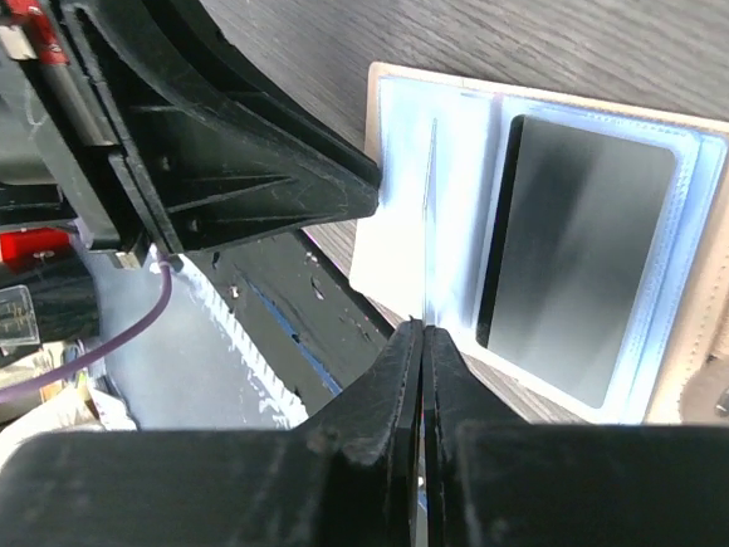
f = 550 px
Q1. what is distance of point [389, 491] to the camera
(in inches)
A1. 2.0 inches.

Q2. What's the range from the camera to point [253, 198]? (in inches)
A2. It's 8.7 inches away.

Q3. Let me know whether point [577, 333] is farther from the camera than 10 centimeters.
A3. Yes

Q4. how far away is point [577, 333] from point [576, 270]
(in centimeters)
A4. 2.1 centimeters or so.

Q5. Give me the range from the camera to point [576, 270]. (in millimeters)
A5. Approximately 168 millimeters.

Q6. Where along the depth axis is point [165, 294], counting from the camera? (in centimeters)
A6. 43.7 centimeters.

